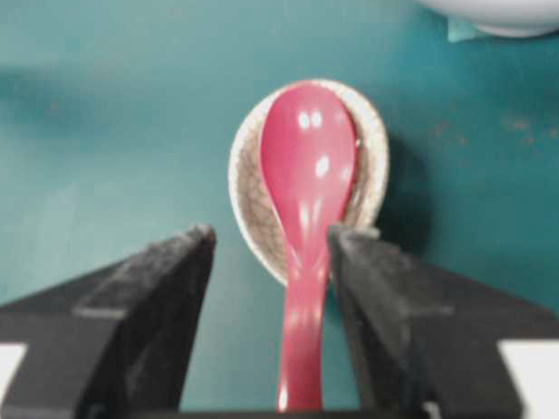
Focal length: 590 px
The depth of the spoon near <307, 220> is 8.8 inches.
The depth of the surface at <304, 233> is 8.7 inches.
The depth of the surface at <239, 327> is 9.3 inches.
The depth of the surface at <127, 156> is 11.5 inches.
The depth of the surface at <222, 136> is 11.1 inches.
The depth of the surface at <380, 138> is 8.9 inches.
